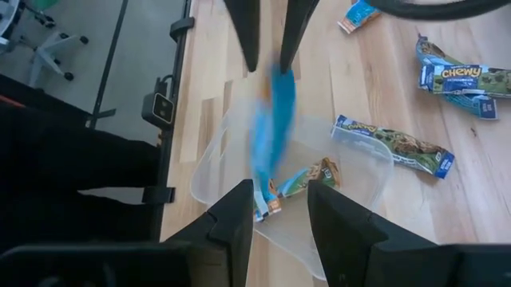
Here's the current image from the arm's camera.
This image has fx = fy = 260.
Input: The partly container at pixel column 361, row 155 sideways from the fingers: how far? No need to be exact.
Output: right by 12 centimeters
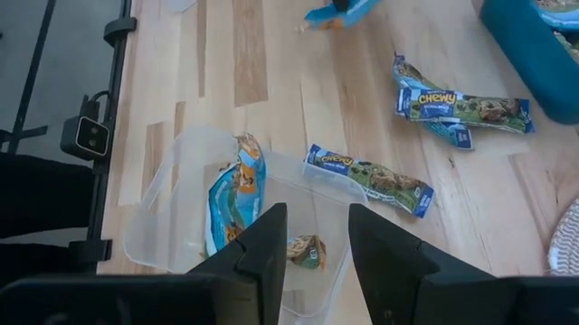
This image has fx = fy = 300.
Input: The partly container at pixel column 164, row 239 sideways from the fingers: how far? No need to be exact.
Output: left by 16 centimeters
